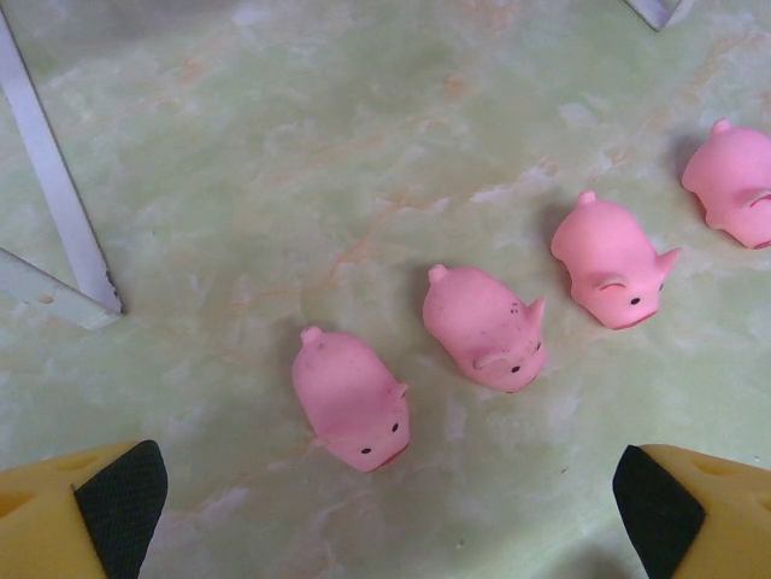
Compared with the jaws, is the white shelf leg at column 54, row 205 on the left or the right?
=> Left.
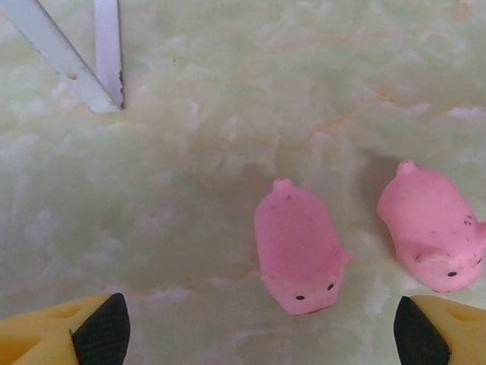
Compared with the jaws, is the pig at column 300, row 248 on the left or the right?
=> Right.
